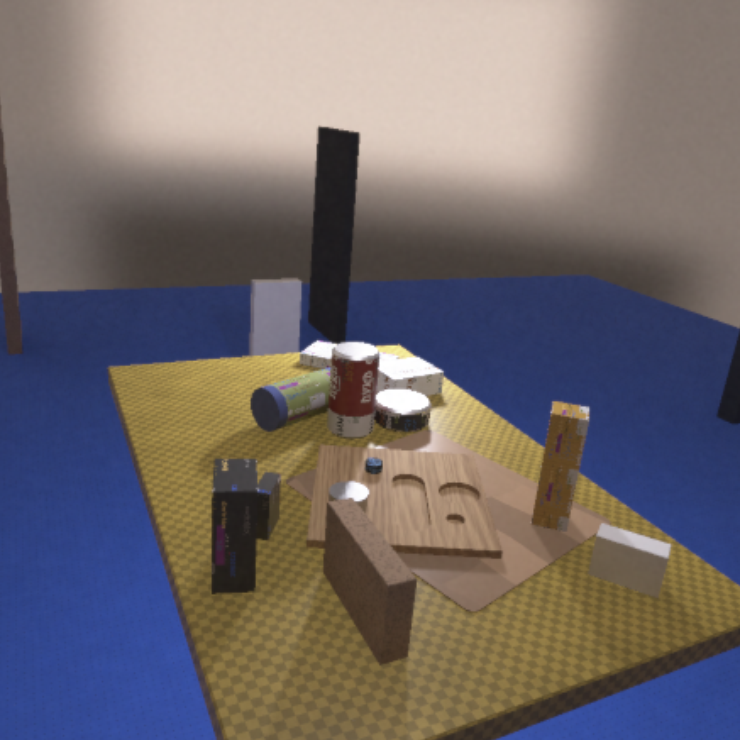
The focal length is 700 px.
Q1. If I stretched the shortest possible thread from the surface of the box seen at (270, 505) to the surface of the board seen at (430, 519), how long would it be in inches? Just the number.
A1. 1.3

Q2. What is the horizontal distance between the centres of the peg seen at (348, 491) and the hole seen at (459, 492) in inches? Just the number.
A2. 5.5

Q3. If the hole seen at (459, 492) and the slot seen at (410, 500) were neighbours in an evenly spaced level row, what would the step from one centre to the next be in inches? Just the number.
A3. 2.6

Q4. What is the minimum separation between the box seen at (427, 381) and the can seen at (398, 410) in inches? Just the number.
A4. 1.0

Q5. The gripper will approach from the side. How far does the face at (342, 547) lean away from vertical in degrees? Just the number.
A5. 0

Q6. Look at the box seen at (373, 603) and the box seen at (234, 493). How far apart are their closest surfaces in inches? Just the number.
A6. 2.6

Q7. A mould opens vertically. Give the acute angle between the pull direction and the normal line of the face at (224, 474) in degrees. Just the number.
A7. 0

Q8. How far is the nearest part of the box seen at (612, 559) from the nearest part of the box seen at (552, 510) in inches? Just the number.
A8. 2.0

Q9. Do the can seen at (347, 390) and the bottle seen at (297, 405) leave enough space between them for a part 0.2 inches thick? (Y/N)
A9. Y.

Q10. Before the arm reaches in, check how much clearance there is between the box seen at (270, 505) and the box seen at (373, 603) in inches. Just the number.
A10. 3.0

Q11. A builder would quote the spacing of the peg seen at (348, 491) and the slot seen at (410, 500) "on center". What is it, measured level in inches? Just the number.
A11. 3.0

